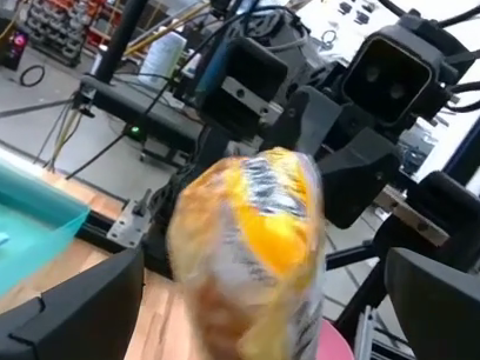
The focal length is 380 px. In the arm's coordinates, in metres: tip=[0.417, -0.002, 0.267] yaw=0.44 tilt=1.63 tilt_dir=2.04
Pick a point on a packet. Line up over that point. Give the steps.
Packet: at (254, 252)
Spot straight below the gripper: (269, 263)
Error right in the image ≈ -0.007 m
Error up in the image ≈ -0.008 m, after correcting for the viewing angle (in raw pixels, the point is above the landing spot)
Image right, in the arm's axes = (cos(yaw), sin(yaw)) = (cos(0.44), sin(0.44)) = (0.905, 0.426)
Image up, in the arm's axes = (-sin(yaw), cos(yaw)) = (-0.426, 0.905)
Move = error right × image right + error up × image up = -0.007 × (0.905, 0.426) + (-0.008) × (-0.426, 0.905) = (-0.003, -0.010) m
Goal = tip + move = (0.417, -0.002) + (-0.003, -0.010) = (0.414, -0.012) m
Distance to move = √((-0.003)² + (-0.010)²) = 0.010 m
Lined up already (within 0.02 m)? 0.010 < 0.02, so yes
